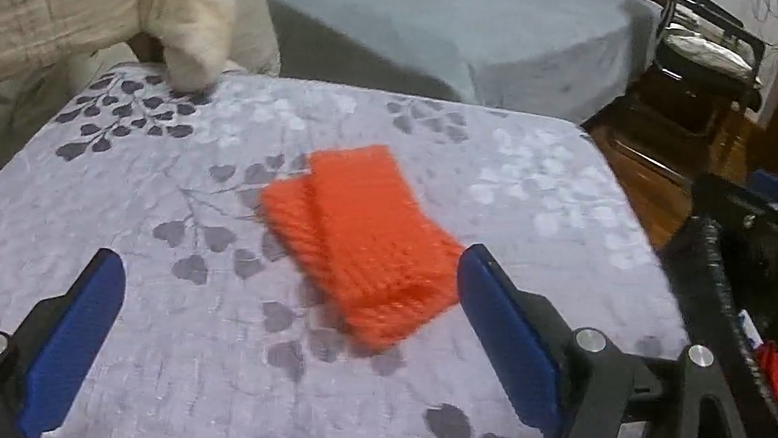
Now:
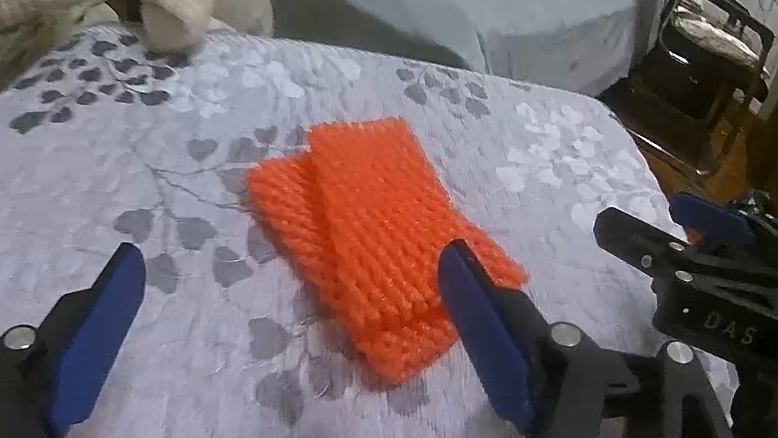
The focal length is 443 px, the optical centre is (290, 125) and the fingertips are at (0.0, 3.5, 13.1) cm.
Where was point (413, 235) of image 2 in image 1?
[389, 235]
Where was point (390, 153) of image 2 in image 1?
[374, 174]
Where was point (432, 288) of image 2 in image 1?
[402, 274]
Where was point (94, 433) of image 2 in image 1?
[142, 390]
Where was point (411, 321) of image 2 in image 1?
[386, 300]
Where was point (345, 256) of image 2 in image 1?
[336, 252]
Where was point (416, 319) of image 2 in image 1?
[390, 298]
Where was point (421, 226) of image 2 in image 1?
[397, 229]
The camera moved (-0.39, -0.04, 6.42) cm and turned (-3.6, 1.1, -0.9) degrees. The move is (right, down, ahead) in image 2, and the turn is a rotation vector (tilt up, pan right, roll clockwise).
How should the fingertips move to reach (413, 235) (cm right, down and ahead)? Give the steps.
In image 1: (389, 235)
Lens distortion: small
With the camera's turn undone = (389, 235) rotated by (3.6, -1.1, 0.9) degrees = (377, 207)
Shift in x = 377 - 413 = -36 px
Pixels from centre = 377 - 290 = 87 px
Depth = (focal length * move right - pixels from centre * move ahead) / shift = (443 * (-0.39) - 87 * 6.42) / (-36) = (-172.77 - 558.54) / (-36) = -731.31 / (-36) = 20.3 cm
Right of the camera ≈ 5.9 cm
Down from the camera ≈ 5.3 cm
Offset = (right, down, depth) - fingertips = (5.9, 5.3, 20.3) - (0.0, 3.5, 13.1) = (5.9, 1.8, 7.2) cm
Between the fingers? no
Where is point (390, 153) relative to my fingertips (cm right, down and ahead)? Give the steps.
In image 1: (374, 174)
Lens distortion: small
With the camera's turn undone = (374, 174) rotated by (3.6, -1.1, 0.9) degrees = (364, 147)
Shift in x = 364 - 390 = -26 px
Pixels from centre = 364 - 290 = 74 px
Depth = (focal length * move right - pixels from centre * move ahead) / shift = (443 * (-0.39) - 74 * 6.42) / (-26) = (-172.77 - 475.08) / (-26) = -647.85 / (-26) = 24.9 cm
Right of the camera = (x - centre x) * depth / focal length = (390 - 290) * 24.9 / 443 = 5.6 cm
Down from the camera = (y - centre y) * depth / focal length = (153 - 125) * 24.9 / 443 = 1.6 cm
Offset = (right, down, depth) - fingertips = (5.6, 1.6, 24.9) - (0.0, 3.5, 13.1) = (5.6, -1.9, 11.8) cm
Between the fingers? no
